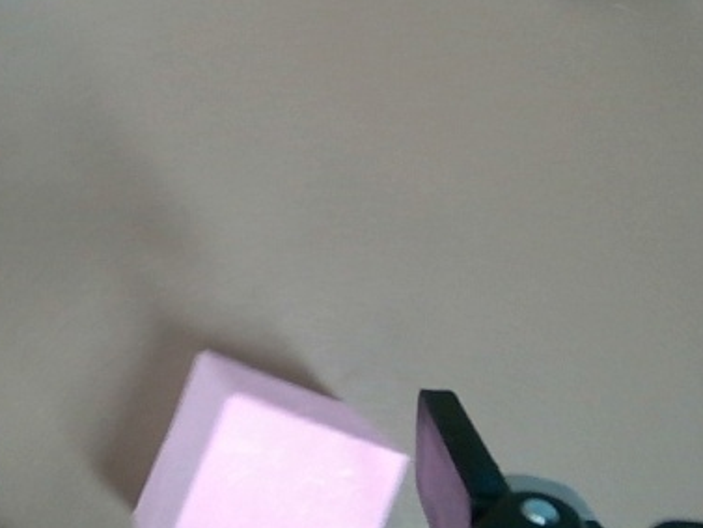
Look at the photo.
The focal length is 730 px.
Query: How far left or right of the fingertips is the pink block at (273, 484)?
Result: right 1.7 cm
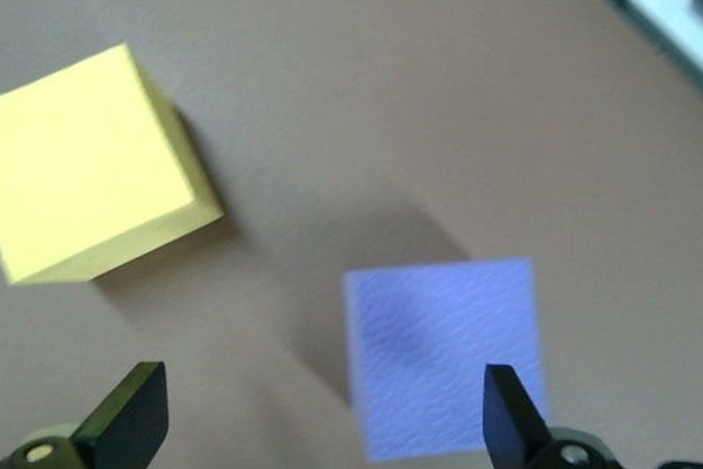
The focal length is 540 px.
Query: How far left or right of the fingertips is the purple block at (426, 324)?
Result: right 3.3 cm
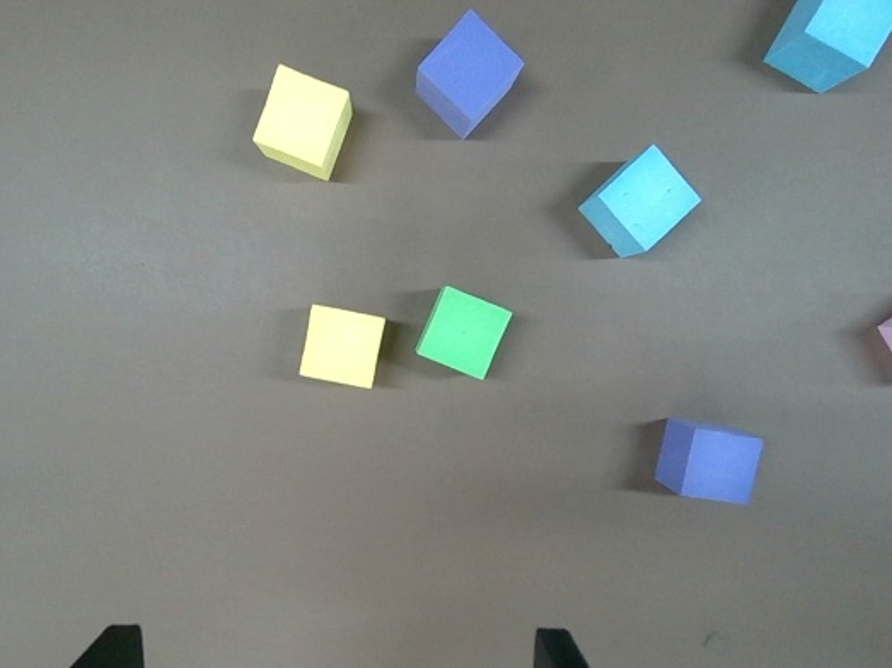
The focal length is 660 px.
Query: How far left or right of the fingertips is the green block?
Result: right 8.0 cm
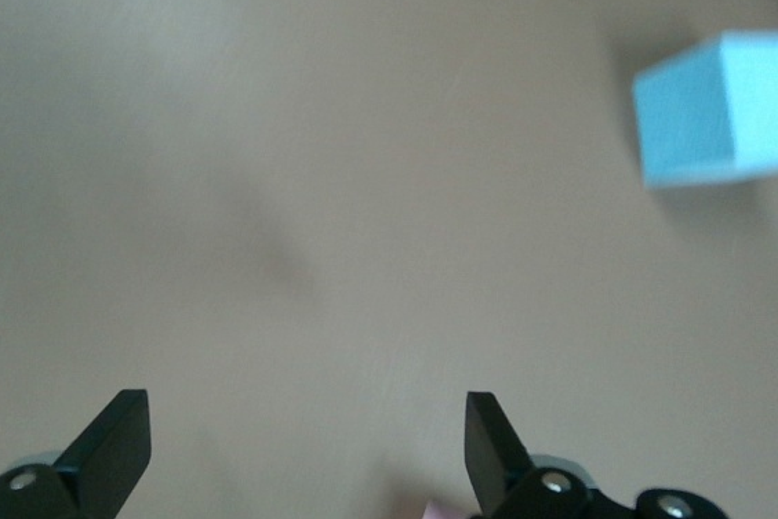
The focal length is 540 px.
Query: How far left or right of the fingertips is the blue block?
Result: right 18.9 cm
